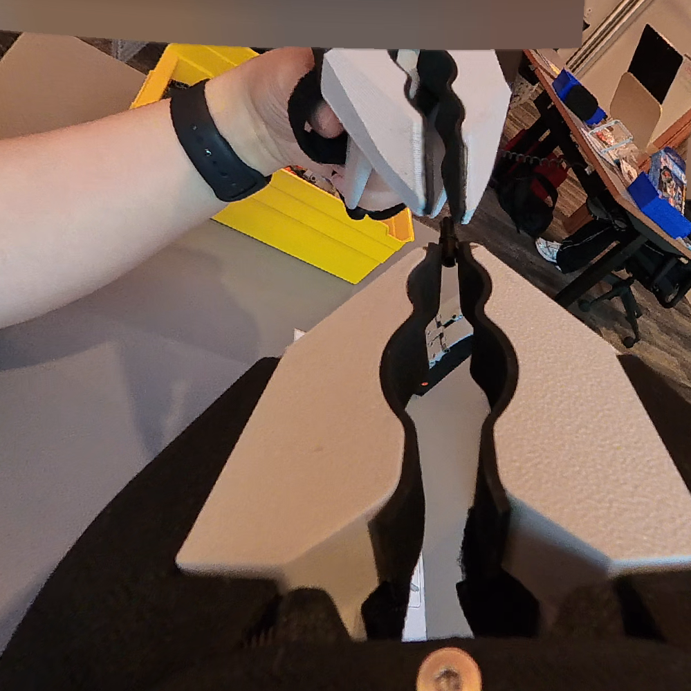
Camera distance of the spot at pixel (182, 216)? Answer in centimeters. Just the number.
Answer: 33.9
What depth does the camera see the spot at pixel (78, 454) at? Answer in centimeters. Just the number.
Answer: 41.0
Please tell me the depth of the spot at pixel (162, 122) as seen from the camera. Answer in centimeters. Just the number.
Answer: 31.4
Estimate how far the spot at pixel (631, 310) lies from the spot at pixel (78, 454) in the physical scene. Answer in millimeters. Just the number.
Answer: 3434
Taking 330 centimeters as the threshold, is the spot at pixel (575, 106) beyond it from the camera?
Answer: No.
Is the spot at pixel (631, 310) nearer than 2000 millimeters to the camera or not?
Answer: No.
